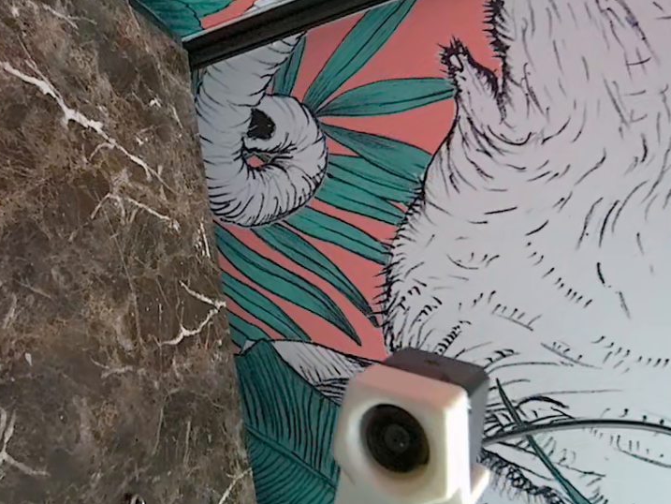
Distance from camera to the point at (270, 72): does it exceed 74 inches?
No

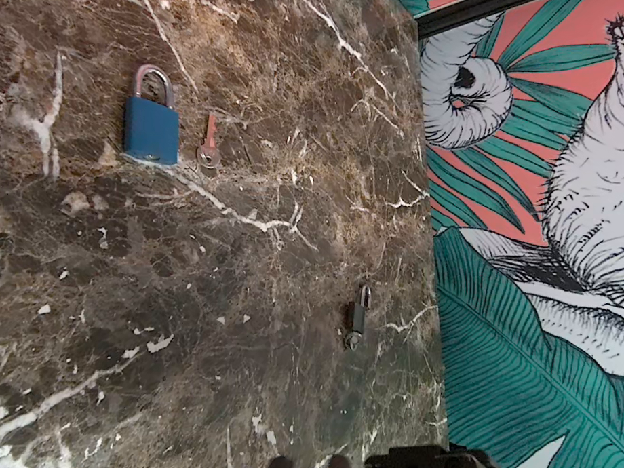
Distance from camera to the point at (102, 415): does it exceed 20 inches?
No

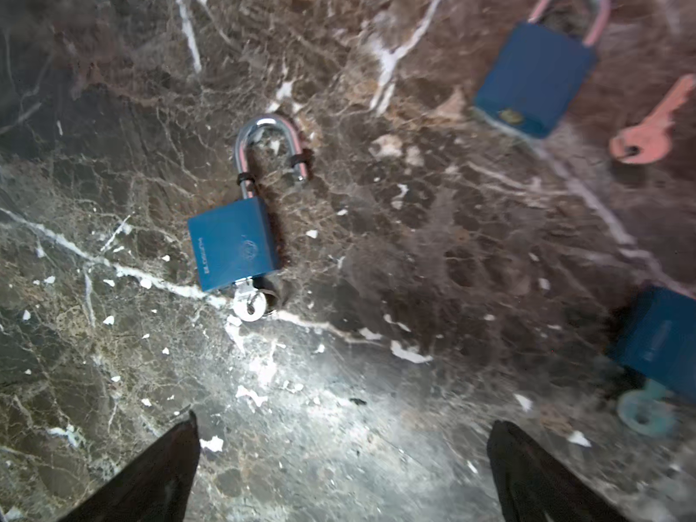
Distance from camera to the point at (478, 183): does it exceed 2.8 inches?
Yes

